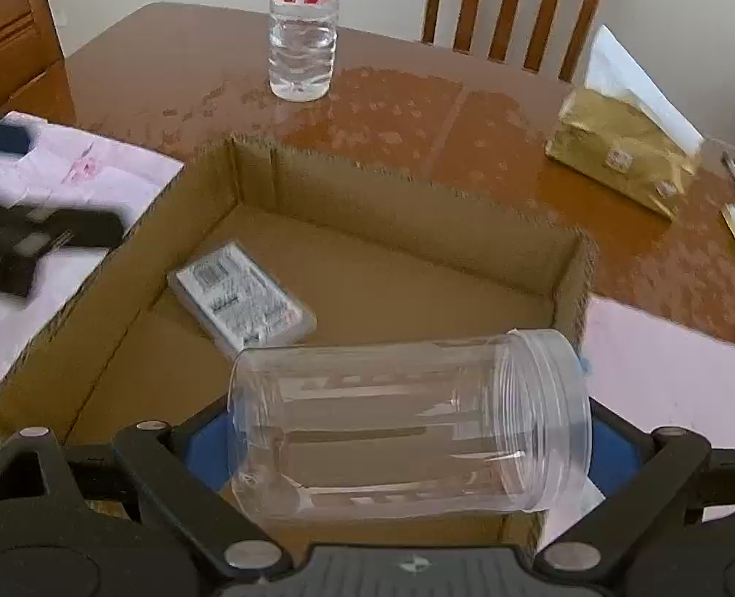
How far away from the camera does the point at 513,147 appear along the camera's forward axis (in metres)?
0.468

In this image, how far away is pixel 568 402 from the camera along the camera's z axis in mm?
113

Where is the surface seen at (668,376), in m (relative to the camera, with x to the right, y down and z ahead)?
(0.204, 0.056, 0.325)

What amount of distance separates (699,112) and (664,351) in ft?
3.439

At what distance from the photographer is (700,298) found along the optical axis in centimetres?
37.2

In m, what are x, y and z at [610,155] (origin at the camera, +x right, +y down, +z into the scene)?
(0.206, -0.121, 0.417)

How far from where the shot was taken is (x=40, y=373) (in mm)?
242

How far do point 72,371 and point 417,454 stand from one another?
0.231 meters

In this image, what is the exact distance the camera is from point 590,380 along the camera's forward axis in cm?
32.3

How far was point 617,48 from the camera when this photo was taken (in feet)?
1.201

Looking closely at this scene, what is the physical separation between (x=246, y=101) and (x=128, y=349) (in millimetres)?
289

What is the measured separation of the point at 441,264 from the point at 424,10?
3.331ft

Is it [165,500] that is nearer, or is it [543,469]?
[165,500]

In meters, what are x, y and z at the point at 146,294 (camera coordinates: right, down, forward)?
(-0.138, -0.001, 0.318)

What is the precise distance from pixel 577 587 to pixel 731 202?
0.536m

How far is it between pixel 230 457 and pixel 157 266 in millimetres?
238

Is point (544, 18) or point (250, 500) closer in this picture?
point (250, 500)

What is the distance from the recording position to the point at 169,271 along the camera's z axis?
1.082 ft

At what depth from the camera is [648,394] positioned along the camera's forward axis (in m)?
0.318

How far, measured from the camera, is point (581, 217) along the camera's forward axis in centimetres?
41.8

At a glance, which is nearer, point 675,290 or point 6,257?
point 6,257

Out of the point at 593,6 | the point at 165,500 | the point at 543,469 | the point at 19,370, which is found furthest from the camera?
the point at 593,6

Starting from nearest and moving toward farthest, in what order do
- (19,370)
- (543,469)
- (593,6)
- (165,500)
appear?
(165,500) → (543,469) → (19,370) → (593,6)
